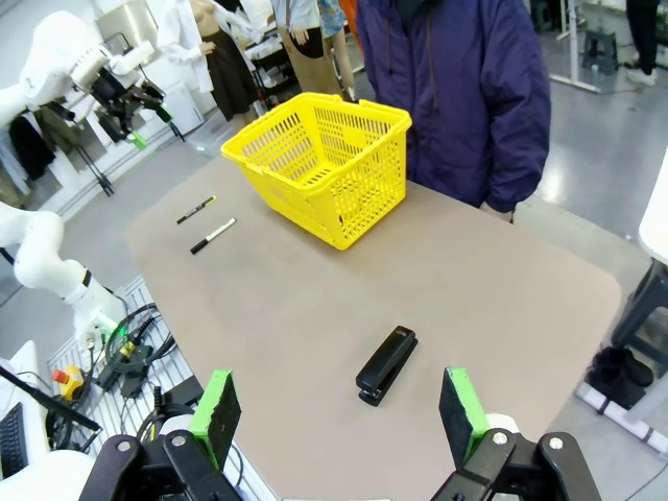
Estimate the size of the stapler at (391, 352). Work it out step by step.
True size ~ 12.2 cm
Opposite edges: (362, 399), (407, 327)
Size in the image = sqrt((407 - 362)**2 + (399 - 327)**2) = 85 px
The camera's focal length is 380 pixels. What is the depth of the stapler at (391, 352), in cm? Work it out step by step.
Depth = focal length * true size / size in the image = 380 * 12.2 / 85 = 54.5 cm
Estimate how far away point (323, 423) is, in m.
0.514
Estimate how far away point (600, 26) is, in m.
2.671
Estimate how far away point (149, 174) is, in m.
3.548
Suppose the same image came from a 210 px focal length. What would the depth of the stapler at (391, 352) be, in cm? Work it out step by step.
Depth = focal length * true size / size in the image = 210 * 12.2 / 85 = 30.1 cm
